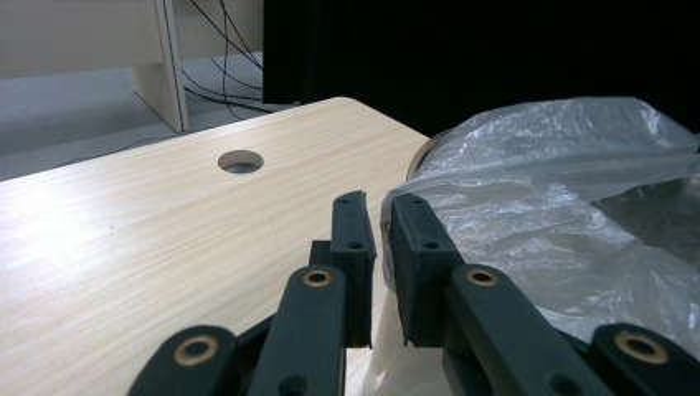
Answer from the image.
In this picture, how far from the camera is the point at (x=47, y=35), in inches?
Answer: Approx. 46 in.
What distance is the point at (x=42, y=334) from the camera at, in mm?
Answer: Approx. 222 mm.
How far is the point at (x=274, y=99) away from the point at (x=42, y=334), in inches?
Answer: Approx. 60 in.
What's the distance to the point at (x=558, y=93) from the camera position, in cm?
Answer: Approx. 95 cm.
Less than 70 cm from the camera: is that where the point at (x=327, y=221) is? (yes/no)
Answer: Yes.
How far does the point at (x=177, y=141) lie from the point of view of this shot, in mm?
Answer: Approx. 417 mm.
